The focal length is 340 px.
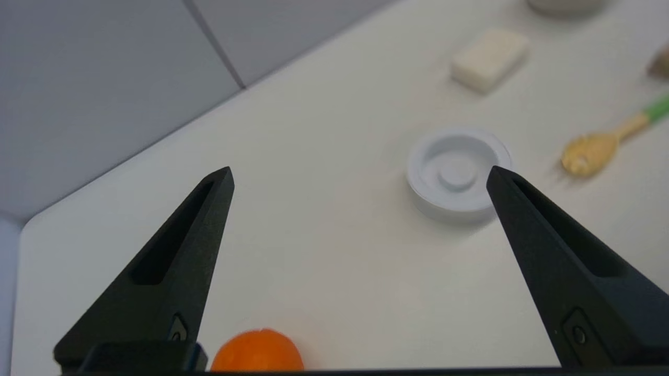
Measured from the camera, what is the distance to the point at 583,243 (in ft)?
0.274

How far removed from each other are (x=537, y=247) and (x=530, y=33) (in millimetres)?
481

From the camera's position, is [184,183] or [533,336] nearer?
[533,336]

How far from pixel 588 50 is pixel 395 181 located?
0.294 metres

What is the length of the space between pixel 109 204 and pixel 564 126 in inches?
24.83

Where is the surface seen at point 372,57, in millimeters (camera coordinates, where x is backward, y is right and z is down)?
(-526, 65, -200)

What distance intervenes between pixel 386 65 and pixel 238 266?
1.170ft

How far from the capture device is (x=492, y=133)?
39.5 centimetres

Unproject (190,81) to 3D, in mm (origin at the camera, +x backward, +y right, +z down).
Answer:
(-524, -219, -162)

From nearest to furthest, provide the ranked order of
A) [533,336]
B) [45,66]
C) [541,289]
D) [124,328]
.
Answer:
[124,328] < [541,289] < [533,336] < [45,66]

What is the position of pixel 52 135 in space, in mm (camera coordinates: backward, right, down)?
(-486, -405, -73)

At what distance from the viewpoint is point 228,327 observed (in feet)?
1.191

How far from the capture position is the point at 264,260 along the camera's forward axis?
15.47 inches

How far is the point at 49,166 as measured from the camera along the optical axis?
20.25 inches

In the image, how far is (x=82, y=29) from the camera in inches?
16.41

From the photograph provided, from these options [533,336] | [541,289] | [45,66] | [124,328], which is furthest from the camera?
[45,66]

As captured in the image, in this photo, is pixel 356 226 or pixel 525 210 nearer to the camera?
pixel 525 210

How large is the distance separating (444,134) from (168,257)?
0.342 metres

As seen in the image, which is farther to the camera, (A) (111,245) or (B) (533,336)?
(A) (111,245)

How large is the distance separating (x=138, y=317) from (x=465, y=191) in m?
0.334

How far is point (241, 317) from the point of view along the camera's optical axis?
0.365 m

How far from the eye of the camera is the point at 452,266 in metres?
0.329

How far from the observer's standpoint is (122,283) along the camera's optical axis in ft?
0.238
